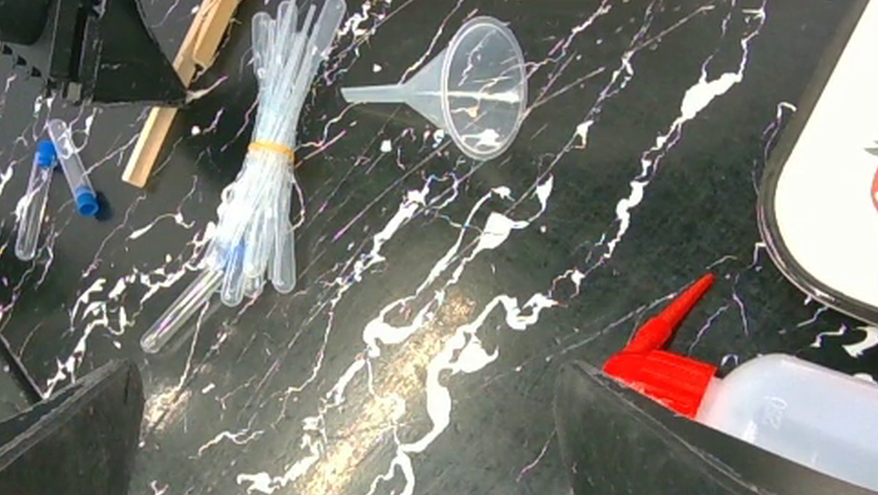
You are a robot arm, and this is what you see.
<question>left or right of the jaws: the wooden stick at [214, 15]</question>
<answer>left</answer>
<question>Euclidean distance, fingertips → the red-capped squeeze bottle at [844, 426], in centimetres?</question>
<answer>approximately 17.7 centimetres</answer>
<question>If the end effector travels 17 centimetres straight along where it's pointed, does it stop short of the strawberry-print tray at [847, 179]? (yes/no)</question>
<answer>no</answer>
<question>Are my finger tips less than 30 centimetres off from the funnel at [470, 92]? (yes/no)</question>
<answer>yes</answer>
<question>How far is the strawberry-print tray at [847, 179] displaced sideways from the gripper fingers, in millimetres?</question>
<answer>right 196 millimetres</answer>
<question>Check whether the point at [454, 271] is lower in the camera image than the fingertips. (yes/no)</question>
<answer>no</answer>
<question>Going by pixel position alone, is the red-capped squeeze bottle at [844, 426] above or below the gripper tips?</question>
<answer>below</answer>
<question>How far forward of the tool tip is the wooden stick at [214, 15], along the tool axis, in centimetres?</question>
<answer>approximately 33.6 centimetres</answer>
